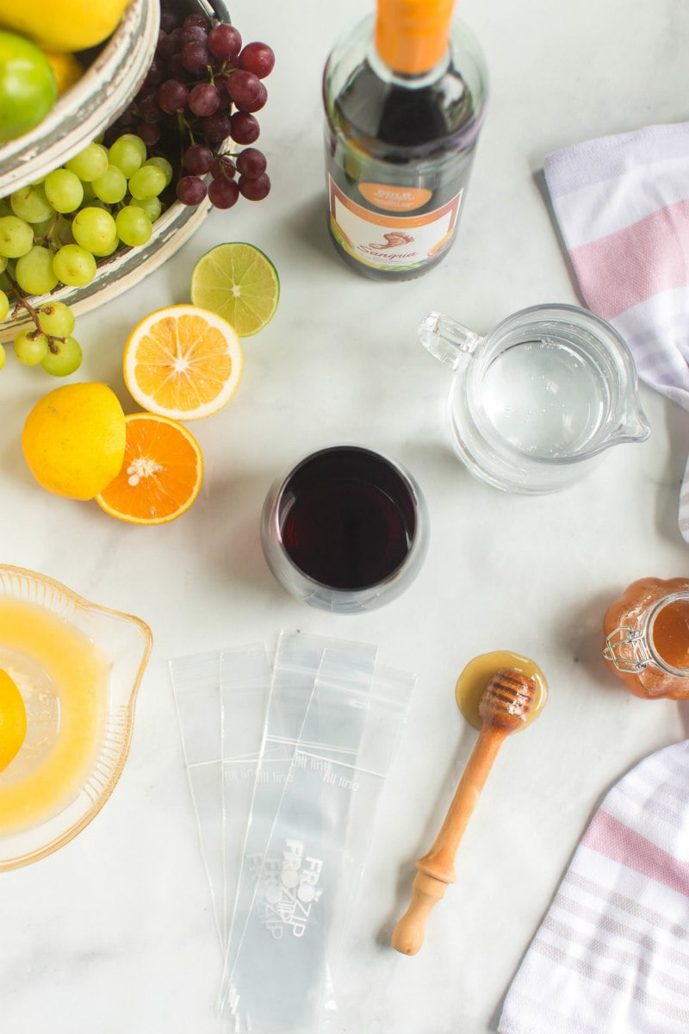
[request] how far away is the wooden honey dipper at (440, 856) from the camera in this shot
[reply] 65.0 centimetres
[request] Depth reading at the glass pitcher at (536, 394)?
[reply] 66.3 centimetres
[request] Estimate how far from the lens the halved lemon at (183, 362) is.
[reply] 64.8 centimetres
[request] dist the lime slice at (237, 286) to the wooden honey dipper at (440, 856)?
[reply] 33.1 centimetres
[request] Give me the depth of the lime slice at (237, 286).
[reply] 66.5 centimetres
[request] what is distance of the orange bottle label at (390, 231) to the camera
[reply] 58.4 centimetres
